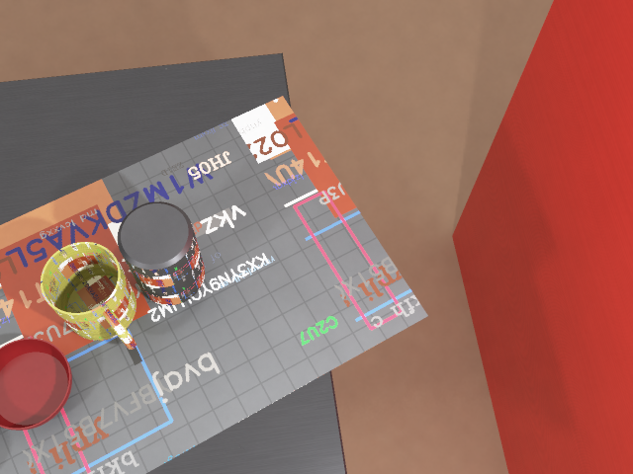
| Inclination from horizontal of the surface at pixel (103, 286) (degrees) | 0 |
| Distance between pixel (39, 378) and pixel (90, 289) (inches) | 4.2 |
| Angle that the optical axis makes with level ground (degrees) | 65 |
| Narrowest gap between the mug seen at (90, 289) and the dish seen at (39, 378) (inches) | 0.9 |
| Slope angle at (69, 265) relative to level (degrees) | 90 |
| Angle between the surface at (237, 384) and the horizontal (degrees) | 0 |
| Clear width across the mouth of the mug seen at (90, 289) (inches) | 2.9 |
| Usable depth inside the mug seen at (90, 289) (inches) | 3.2 |
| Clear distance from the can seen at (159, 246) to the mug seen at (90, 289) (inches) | 0.3 |
